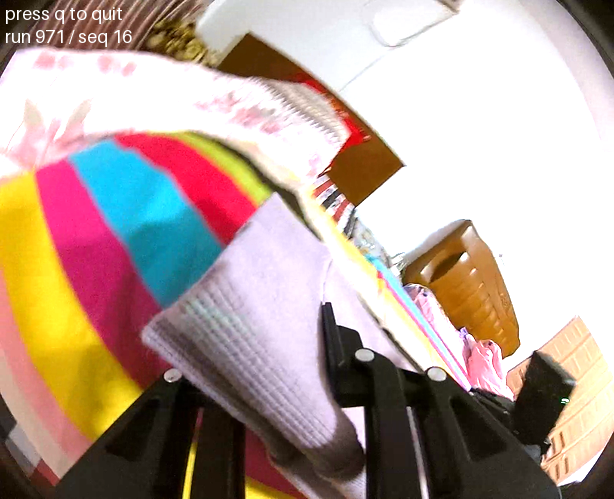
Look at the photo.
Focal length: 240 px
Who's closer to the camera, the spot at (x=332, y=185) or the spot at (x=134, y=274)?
The spot at (x=134, y=274)
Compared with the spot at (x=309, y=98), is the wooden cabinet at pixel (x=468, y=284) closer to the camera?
No
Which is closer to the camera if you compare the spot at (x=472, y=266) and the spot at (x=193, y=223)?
The spot at (x=193, y=223)
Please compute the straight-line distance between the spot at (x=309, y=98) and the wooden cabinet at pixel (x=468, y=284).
1655 millimetres
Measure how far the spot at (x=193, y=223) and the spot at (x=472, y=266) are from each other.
1838 millimetres
